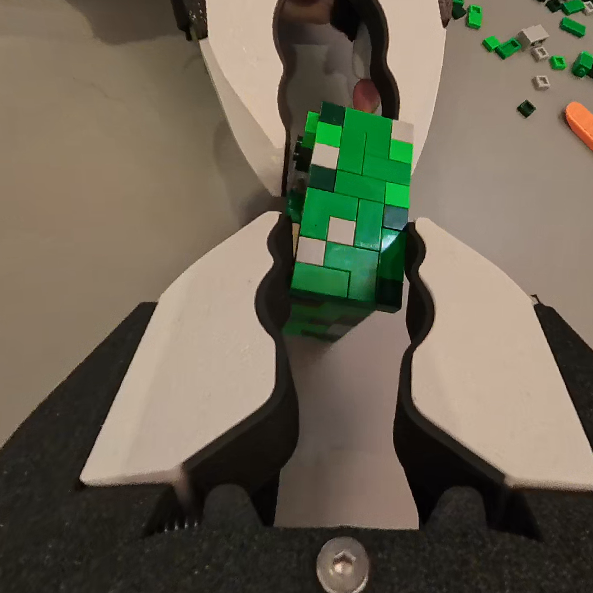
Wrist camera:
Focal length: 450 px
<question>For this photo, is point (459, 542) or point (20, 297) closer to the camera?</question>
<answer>point (459, 542)</answer>
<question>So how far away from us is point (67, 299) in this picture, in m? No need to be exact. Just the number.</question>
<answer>0.18</answer>
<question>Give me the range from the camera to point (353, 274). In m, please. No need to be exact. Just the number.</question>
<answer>0.13</answer>
